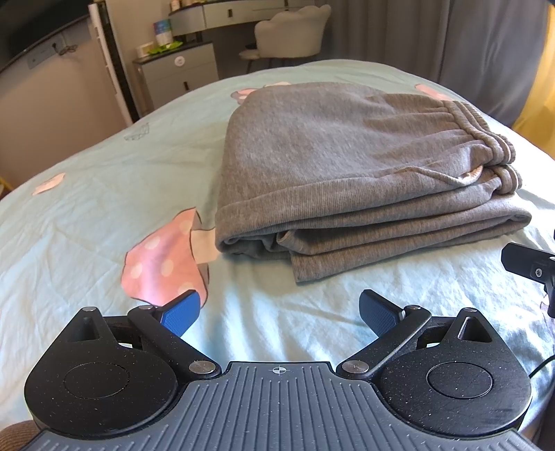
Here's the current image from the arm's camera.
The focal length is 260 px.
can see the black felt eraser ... no
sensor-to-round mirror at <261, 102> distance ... not in this picture
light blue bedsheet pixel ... <104, 194>
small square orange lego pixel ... small square orange lego not visible
